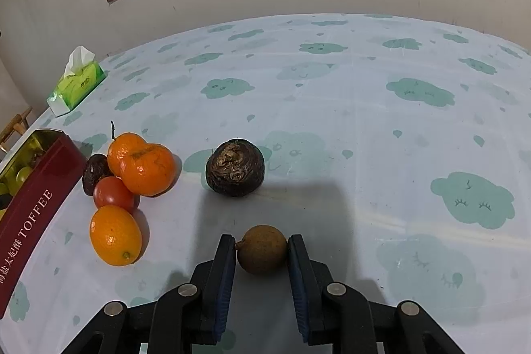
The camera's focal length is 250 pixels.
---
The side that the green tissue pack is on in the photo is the left.
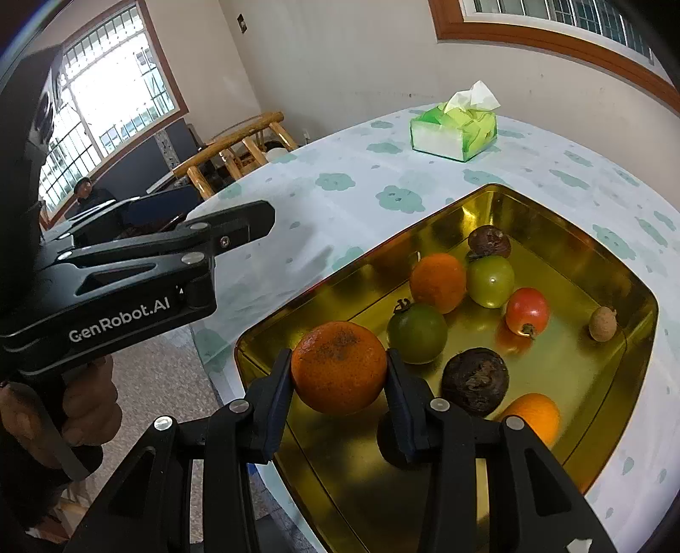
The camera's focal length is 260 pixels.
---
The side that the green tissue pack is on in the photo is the right.
